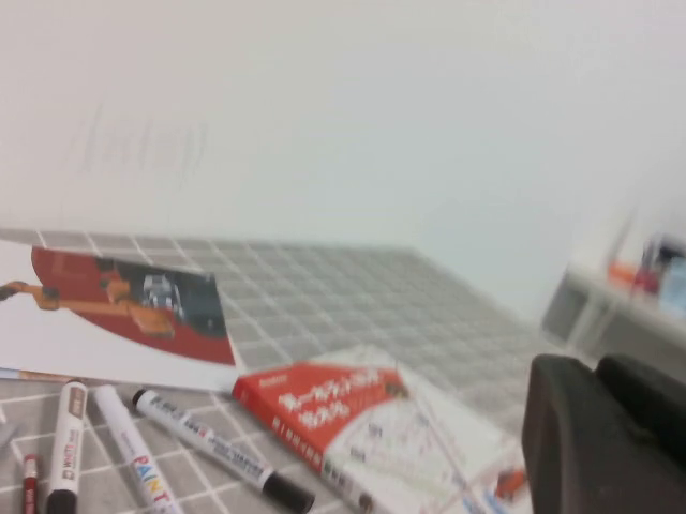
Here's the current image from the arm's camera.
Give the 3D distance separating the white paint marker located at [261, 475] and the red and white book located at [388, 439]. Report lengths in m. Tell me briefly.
About 0.112 m apart.

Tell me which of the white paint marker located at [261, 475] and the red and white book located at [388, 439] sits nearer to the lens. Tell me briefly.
The white paint marker, I think.

